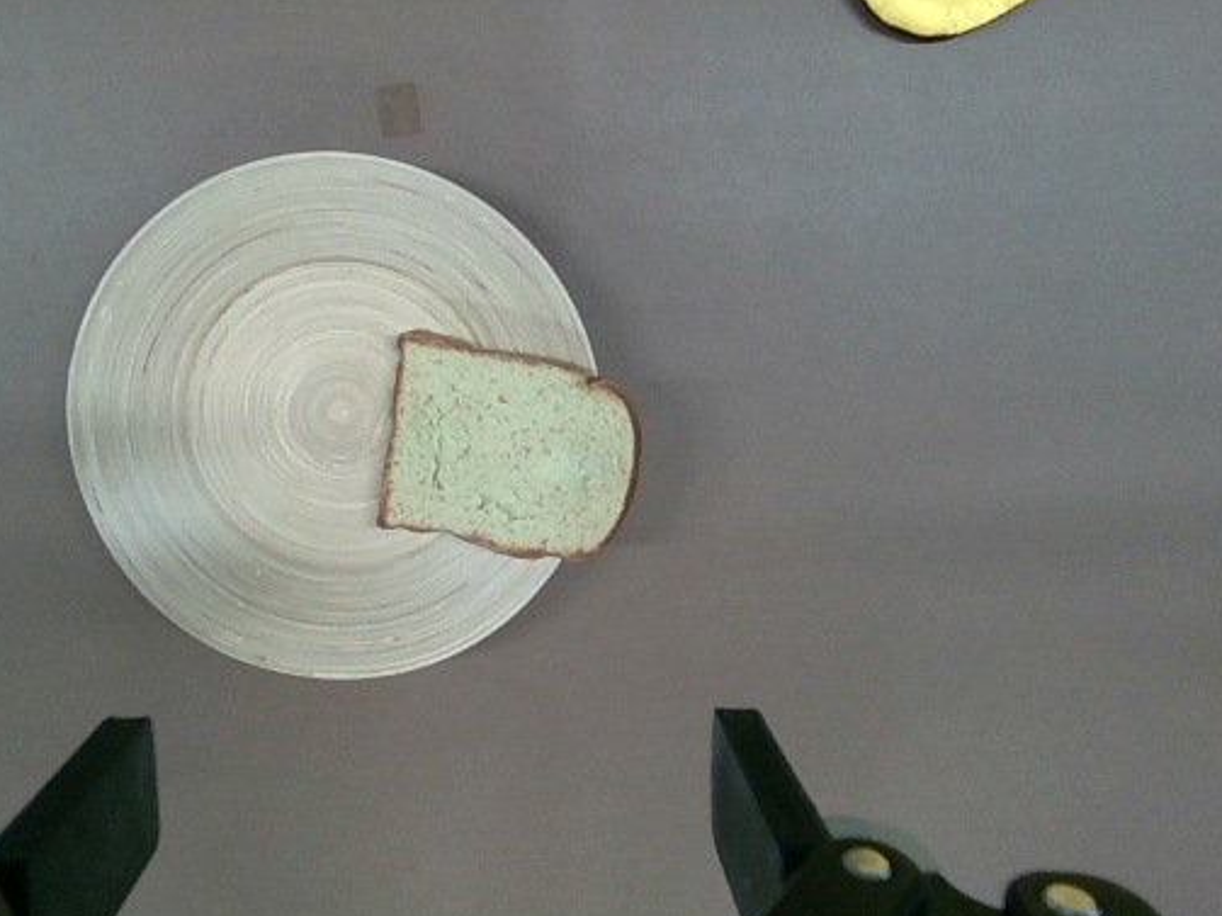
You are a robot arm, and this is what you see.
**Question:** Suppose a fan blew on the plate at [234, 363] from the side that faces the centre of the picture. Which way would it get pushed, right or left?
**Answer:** left

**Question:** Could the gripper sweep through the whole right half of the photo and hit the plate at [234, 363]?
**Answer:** no

